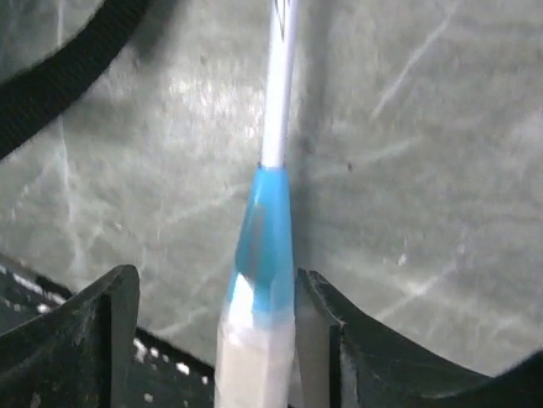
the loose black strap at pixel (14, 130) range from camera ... 14.9 cm.
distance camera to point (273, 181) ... 15.8 cm.
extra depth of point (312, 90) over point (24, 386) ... 9.1 cm.
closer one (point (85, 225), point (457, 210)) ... Point (457, 210).
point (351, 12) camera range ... 14.7 cm.
